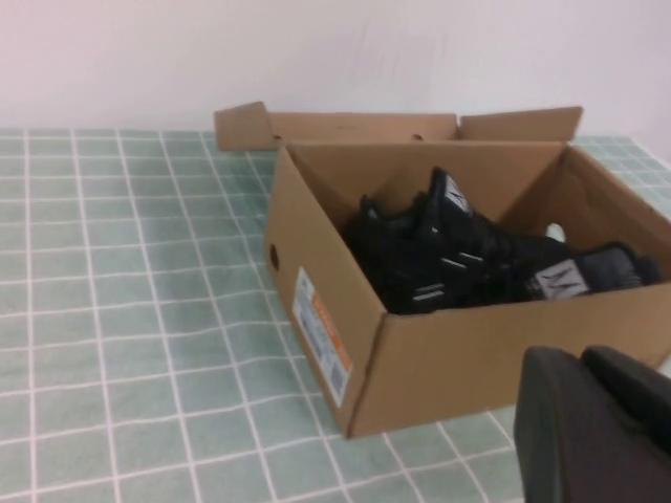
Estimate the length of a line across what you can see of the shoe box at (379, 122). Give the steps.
Physical span ≈ 36.0 cm
Endpoints: (215, 127), (580, 116)
Span in pixels = sqrt((580 - 215)^2 + (127 - 116)^2) = 365 px
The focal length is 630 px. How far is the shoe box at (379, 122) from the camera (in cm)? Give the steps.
Depth = focal length * physical span / span in pixels = 630 * 36.0 / 365 = 62.1 cm
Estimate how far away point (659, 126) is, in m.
1.000
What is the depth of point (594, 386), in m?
0.099
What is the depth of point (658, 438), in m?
0.085
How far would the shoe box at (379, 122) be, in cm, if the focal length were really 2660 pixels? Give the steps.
Depth = focal length * physical span / span in pixels = 2660 * 36.0 / 365 = 262.4 cm
